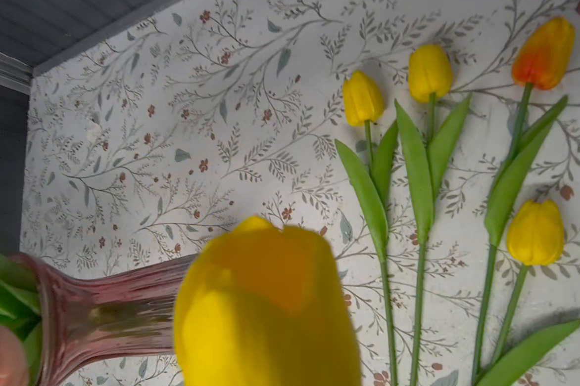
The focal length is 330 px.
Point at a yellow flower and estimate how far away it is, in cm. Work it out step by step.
Position in the image: (536, 229)
Endpoints: (535, 202), (536, 264)
Size in the image = √((536 − 535)² + (264 − 202)²) = 62 px
Real size ≈ 4.1 cm
Distance = focal length × real size ÷ size in the image = 330 × 4.1 ÷ 62 = 21.8 cm
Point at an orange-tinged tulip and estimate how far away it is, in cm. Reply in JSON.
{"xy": [540, 66], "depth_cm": 23.1}
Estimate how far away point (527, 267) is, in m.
0.243
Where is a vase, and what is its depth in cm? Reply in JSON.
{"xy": [108, 318], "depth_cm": 25.4}
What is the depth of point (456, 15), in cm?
28.5
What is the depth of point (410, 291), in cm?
29.7
